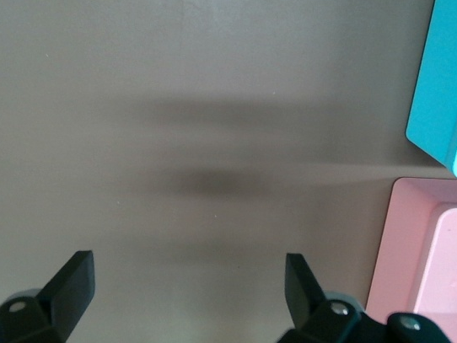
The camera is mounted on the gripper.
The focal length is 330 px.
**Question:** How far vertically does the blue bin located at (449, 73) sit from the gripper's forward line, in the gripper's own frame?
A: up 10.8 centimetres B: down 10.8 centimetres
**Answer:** A

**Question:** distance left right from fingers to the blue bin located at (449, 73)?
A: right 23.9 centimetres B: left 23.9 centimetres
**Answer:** A

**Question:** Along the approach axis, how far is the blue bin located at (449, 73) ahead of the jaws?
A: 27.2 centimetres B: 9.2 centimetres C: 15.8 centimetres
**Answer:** C

